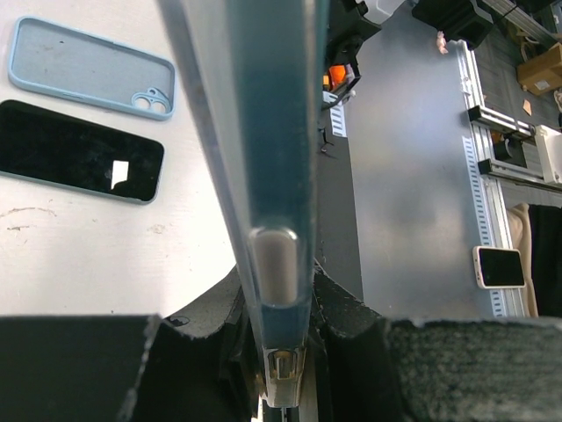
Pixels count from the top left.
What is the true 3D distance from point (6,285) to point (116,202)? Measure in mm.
111 millimetres.
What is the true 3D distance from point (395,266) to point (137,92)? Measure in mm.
421 millimetres.
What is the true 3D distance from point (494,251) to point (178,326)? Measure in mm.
731 millimetres.
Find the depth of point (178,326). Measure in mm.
68 millimetres.
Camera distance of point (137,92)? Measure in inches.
14.5 inches.
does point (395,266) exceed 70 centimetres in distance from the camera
No.
